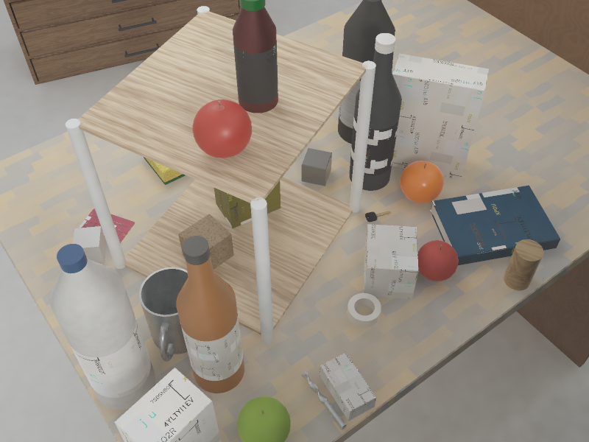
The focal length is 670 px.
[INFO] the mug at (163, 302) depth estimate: 104.6cm
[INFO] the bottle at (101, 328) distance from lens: 80.2cm
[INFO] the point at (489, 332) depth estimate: 201.3cm
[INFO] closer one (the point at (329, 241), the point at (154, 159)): the point at (154, 159)
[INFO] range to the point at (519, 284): 107.9cm
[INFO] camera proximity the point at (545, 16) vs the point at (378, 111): the point at (378, 111)
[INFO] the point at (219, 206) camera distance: 119.2cm
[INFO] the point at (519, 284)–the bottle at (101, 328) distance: 65.2cm
